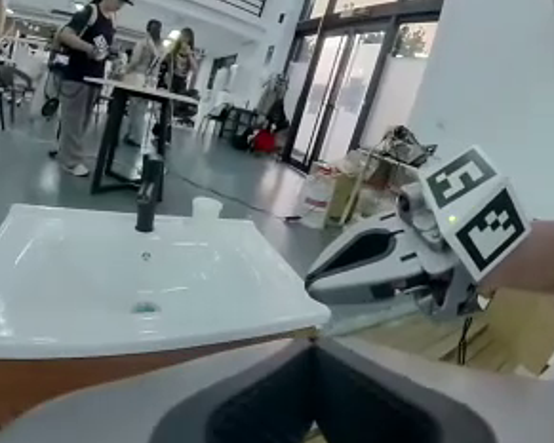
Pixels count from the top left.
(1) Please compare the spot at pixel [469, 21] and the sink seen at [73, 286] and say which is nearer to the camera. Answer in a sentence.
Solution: The sink seen at [73, 286] is the nearer one.
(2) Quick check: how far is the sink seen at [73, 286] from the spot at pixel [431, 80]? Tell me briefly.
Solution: approx 3050 mm
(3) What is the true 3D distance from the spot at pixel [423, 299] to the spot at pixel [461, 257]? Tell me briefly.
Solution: Around 74 mm, point to point.
